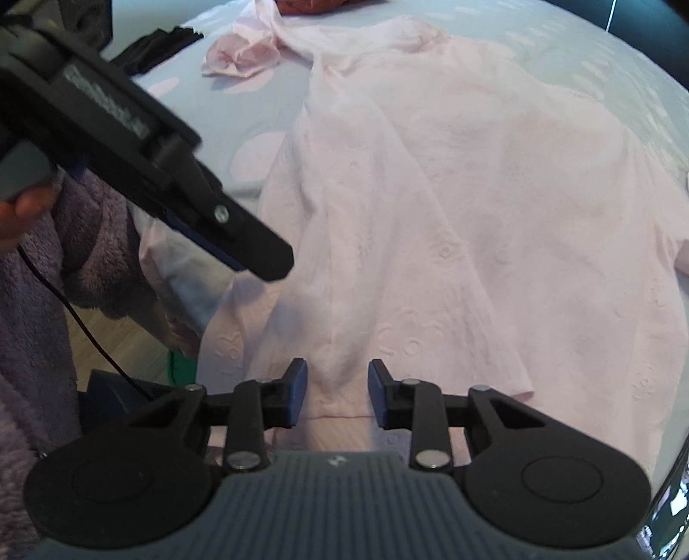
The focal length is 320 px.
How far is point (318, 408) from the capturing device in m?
0.162

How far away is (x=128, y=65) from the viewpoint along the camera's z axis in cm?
43.8

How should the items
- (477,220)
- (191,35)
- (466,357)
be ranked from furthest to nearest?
(191,35) → (477,220) → (466,357)

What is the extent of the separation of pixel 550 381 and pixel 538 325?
1.33 inches

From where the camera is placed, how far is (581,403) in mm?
145

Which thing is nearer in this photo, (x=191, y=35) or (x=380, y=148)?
(x=380, y=148)

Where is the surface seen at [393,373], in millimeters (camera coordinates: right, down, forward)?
(29, 44, 164)

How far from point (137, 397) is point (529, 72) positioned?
0.644 m

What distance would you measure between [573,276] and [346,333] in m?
0.155

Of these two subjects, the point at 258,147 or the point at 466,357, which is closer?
the point at 466,357

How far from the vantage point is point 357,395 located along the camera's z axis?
0.163 meters

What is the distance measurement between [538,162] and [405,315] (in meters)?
0.176

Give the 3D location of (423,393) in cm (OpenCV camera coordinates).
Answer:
(2.5, 3.1, 9.1)

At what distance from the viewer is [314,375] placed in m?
0.166

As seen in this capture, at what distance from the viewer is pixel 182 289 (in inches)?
9.03

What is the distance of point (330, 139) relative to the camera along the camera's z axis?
0.243 meters

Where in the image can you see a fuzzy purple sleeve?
[52, 276]

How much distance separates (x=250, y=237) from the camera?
0.379 feet
